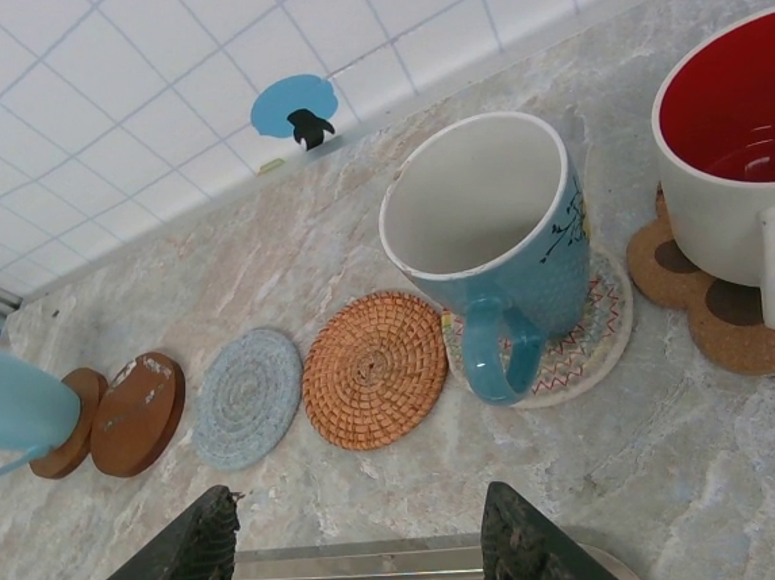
Question: Suppose a coordinate system puts the red-lined cup at column 721, row 157 at a lower x than the teal mug at column 491, row 238. Toward which image side, left or right, does x increase?
Answer: left

Question: Which side of the teal mug at column 491, row 238, left or right from the camera's view, is nearer to the red-lined cup at column 721, row 157 for a hand to reach in?
Answer: right

